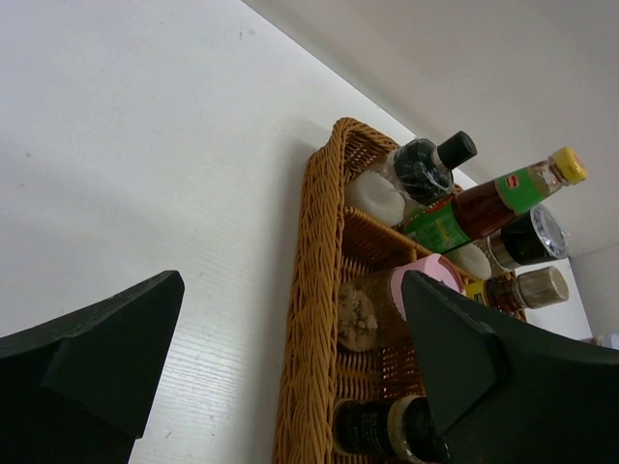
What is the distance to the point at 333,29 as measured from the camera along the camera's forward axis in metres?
0.526

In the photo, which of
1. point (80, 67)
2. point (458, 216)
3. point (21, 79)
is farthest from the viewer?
point (458, 216)

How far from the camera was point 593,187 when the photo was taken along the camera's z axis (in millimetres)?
686

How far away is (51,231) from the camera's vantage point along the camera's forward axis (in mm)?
240

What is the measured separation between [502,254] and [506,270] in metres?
0.024

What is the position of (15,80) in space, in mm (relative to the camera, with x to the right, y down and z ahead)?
(-204, -112, 266)

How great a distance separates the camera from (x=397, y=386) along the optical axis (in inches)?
12.53

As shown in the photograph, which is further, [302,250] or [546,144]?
[546,144]

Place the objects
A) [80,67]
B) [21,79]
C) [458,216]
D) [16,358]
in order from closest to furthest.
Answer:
1. [16,358]
2. [21,79]
3. [80,67]
4. [458,216]

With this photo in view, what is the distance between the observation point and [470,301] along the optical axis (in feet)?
0.343

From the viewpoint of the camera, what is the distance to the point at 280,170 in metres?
0.388

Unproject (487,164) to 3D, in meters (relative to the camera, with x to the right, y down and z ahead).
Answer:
(0.336, -0.132, 0.679)

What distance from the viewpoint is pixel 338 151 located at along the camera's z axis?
353mm

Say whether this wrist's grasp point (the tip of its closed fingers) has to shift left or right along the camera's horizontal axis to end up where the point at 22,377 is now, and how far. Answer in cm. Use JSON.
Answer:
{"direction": "left", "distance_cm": 4.6}

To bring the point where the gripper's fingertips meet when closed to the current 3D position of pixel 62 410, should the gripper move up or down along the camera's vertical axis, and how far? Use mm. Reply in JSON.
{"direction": "down", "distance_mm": 20}

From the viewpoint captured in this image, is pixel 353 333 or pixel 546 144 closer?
pixel 353 333

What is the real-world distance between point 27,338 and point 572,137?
74.8 centimetres

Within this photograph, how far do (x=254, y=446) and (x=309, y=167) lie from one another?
0.867 feet

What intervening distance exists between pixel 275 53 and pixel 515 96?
369mm

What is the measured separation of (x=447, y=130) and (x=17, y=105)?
0.587m

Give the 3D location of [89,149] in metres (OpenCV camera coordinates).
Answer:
(-0.158, -0.065, 0.277)

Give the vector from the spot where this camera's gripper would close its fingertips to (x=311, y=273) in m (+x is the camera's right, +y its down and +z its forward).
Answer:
(0.013, 0.013, 0.162)

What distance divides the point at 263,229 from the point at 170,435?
0.177 metres

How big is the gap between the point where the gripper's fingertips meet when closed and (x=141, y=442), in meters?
0.157

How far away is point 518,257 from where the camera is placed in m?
0.387

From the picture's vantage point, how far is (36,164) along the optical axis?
0.251m

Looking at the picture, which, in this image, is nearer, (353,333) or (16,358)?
(16,358)
